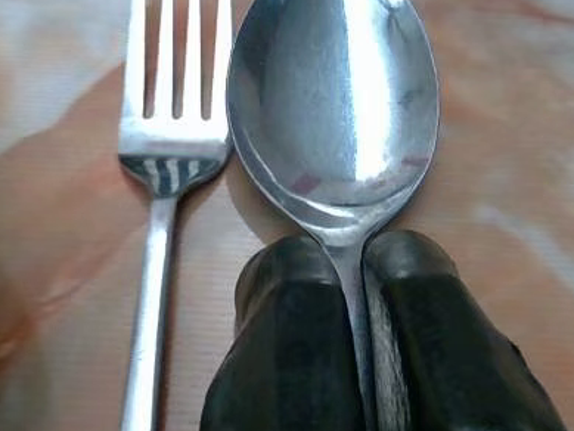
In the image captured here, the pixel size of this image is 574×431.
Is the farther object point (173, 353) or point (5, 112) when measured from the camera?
point (5, 112)

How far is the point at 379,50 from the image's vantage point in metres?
0.12

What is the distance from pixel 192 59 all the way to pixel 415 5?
61mm

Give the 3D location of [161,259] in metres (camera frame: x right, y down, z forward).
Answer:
(-0.022, 0.008, 0.105)

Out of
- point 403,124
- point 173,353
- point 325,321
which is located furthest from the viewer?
point 403,124

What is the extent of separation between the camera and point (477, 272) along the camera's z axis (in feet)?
0.37

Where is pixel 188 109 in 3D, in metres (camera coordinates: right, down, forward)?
(-0.021, -0.022, 0.126)

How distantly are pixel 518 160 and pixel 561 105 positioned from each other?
0.86 inches

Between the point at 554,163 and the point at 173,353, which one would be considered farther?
the point at 554,163

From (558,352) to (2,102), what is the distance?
4.82 inches

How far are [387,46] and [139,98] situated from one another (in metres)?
0.05

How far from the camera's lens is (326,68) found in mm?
120

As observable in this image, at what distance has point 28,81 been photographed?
5.15 inches

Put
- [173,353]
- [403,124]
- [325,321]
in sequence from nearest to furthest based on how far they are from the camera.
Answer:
[325,321] → [173,353] → [403,124]

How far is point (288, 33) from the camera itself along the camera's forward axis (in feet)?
0.40

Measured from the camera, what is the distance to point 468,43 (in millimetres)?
148

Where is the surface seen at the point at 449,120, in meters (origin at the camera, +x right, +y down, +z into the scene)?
(0.035, -0.020, 0.132)

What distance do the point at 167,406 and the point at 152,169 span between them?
0.153ft

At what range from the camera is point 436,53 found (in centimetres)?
14.5

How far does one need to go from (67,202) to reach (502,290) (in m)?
0.09

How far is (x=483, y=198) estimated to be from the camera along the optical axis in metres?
0.12

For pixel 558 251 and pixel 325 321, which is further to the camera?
pixel 558 251

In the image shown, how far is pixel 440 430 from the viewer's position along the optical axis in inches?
2.34
